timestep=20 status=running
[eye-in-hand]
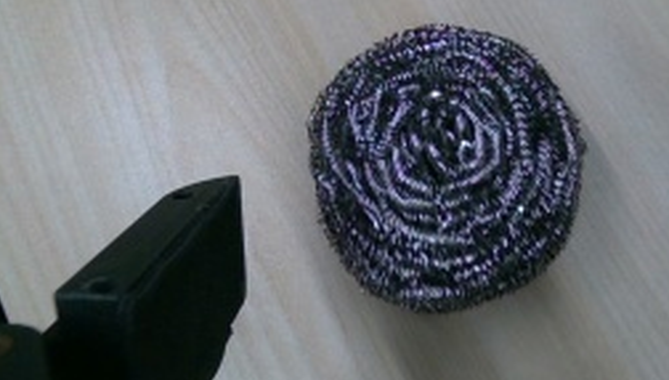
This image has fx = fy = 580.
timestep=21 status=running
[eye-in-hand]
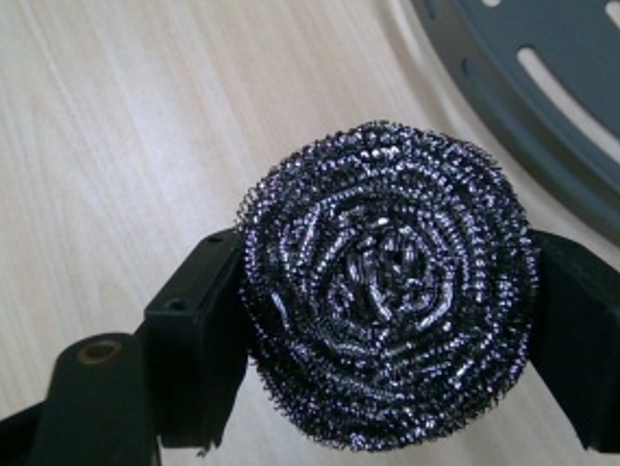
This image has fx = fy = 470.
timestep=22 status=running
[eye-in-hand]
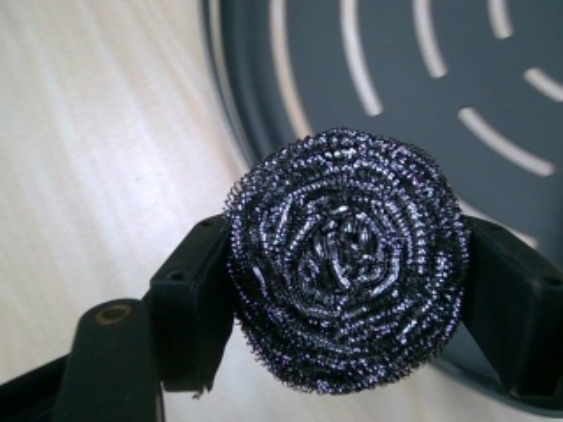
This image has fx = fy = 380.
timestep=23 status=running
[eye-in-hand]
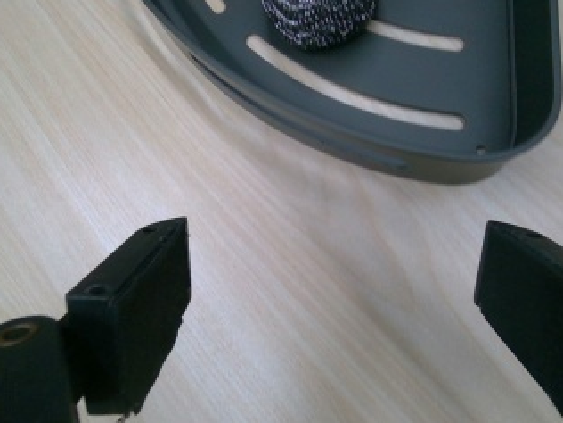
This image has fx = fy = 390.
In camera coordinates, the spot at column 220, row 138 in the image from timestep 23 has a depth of 19.9 centimetres.
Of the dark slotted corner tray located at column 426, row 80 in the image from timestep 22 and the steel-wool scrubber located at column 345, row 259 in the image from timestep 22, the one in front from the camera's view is the steel-wool scrubber.
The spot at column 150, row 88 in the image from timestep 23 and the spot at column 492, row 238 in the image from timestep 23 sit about 18.5 centimetres from each other.
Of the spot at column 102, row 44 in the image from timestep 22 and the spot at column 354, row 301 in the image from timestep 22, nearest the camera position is the spot at column 354, row 301 in the image from timestep 22.
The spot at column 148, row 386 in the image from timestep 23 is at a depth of 7.6 centimetres.
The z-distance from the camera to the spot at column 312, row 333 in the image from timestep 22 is 7.0 centimetres.
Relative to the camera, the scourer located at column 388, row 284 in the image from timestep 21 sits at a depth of 6.8 centimetres.
